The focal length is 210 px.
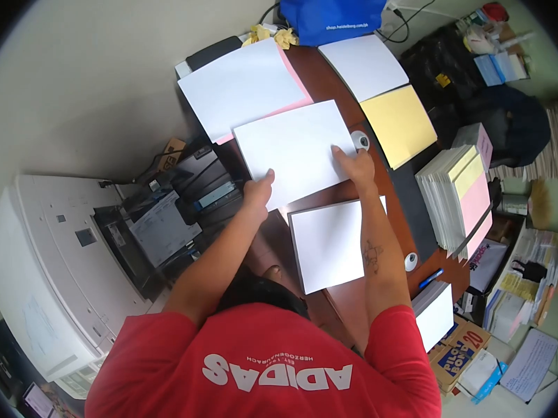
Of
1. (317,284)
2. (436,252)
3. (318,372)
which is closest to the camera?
(318,372)

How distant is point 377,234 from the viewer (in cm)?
36.5

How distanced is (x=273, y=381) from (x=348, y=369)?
0.10 meters

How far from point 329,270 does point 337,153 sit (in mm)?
302

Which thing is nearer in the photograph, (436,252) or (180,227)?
(436,252)

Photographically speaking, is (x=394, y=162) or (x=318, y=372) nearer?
(x=318, y=372)

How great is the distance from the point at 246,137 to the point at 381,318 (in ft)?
1.51

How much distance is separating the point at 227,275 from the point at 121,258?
1.786 feet

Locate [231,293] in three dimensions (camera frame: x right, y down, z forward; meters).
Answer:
(-0.120, 0.213, 0.499)

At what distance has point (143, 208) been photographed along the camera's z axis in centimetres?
77.3

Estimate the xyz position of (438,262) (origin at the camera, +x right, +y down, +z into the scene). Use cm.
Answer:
(62.8, 20.0, 64.9)

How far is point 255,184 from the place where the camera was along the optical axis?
44.0cm

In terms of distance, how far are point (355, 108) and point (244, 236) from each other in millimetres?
476

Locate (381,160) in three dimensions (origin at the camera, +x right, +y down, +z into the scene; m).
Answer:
(0.307, -0.150, 0.582)

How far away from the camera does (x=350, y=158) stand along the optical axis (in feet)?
1.56

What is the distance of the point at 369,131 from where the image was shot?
561 mm

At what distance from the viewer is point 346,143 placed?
1.708ft

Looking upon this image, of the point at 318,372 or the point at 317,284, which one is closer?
the point at 318,372

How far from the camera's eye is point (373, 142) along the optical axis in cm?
56.9

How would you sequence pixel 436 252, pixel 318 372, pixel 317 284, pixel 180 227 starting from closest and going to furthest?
pixel 318 372, pixel 317 284, pixel 436 252, pixel 180 227

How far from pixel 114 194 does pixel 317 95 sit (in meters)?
0.89

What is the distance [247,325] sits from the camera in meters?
0.30

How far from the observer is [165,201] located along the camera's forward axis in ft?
2.63
